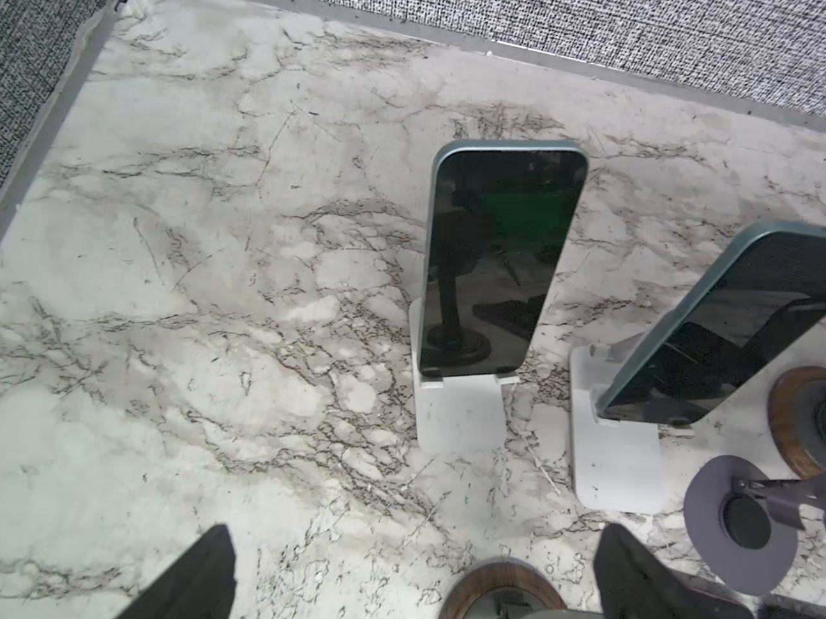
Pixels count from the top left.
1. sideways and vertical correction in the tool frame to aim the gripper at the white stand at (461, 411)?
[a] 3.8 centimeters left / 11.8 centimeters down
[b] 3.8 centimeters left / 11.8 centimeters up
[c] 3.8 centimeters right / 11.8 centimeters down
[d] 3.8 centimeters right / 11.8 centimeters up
c
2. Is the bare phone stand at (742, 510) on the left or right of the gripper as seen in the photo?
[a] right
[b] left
a
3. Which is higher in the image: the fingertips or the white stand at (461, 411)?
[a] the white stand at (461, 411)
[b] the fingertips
a
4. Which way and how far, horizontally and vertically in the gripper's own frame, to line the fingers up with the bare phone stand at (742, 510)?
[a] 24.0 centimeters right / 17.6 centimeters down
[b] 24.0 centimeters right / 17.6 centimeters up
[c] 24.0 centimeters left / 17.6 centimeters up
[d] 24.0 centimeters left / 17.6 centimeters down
a
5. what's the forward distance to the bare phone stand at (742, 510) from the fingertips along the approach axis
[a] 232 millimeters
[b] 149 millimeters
b
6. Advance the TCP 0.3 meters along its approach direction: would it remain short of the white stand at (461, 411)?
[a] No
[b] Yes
a
